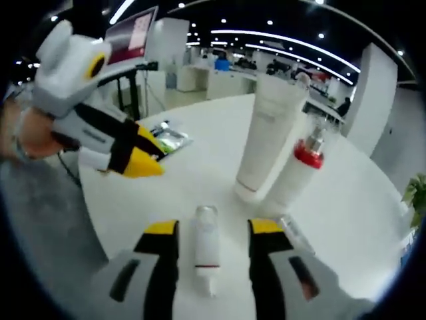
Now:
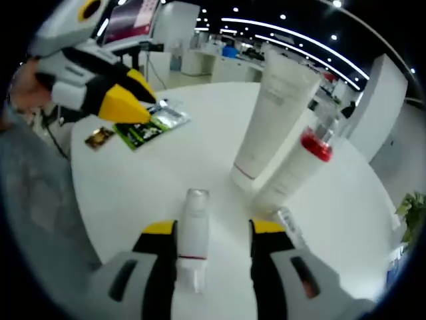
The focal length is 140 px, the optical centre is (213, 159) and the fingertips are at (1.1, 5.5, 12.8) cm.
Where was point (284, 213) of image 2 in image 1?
[287, 219]
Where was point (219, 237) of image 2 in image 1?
[228, 247]
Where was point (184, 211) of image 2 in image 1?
[195, 226]
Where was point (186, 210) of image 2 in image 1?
[197, 225]
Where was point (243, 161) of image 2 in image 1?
[244, 177]
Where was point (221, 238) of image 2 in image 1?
[230, 248]
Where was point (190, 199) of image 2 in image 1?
[199, 214]
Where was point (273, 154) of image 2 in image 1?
[272, 166]
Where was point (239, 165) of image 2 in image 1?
[241, 180]
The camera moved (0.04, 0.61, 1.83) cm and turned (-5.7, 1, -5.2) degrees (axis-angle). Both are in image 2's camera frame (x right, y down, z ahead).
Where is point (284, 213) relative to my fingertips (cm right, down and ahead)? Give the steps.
In image 1: (287, 219)
Lens distortion: too large to triangulate
Depth ≈ 15.9 cm
Right of the camera ≈ 9.5 cm
Down from the camera ≈ 7.3 cm
Offset = (right, down, depth) - fingertips = (9.5, 7.3, 15.9) - (1.1, 5.5, 12.8) = (8.4, 1.8, 3.1) cm
Would the fingertips close on that exact spot? no
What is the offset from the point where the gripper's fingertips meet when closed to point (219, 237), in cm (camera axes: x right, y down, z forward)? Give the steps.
In image 1: (228, 247)
Lens distortion: too large to triangulate
Depth ≈ 15.2 cm
Right of the camera ≈ 0.7 cm
Down from the camera ≈ 9.6 cm
Offset = (right, down, depth) - fingertips = (0.7, 9.6, 15.2) - (1.1, 5.5, 12.8) = (-0.4, 4.1, 2.4) cm
Would the fingertips close on that exact spot? no
